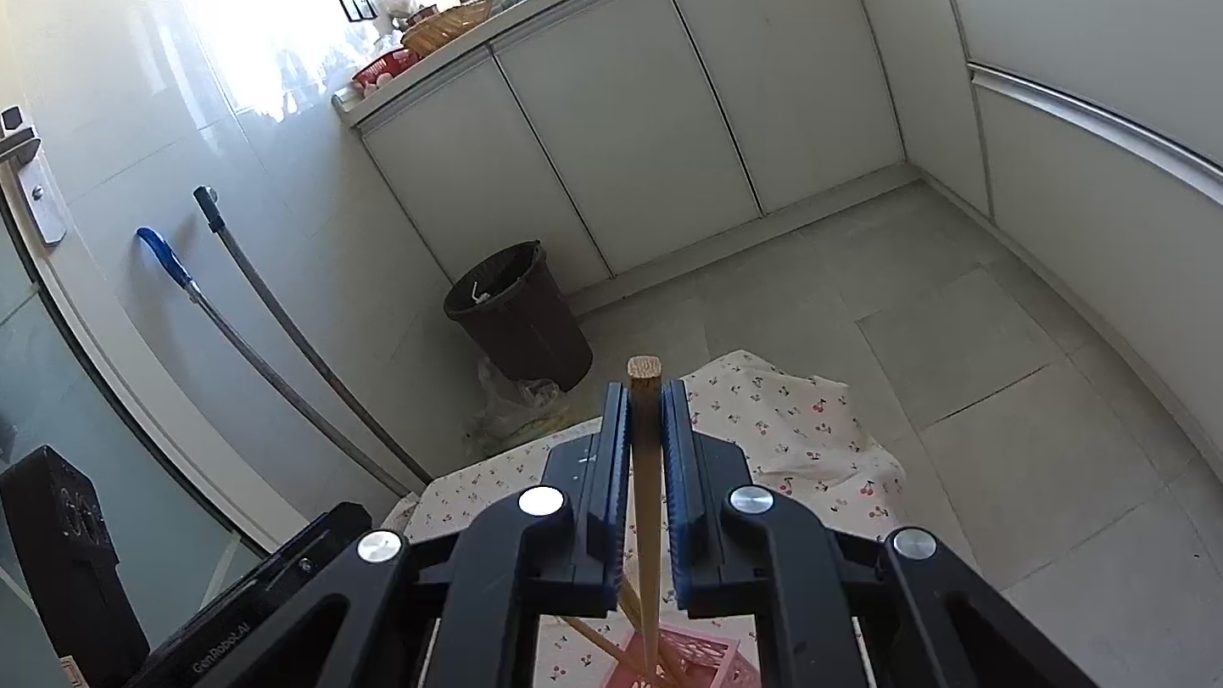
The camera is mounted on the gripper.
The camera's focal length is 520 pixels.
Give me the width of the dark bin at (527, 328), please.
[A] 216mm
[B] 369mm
A
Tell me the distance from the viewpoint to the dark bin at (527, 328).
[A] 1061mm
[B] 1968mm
A
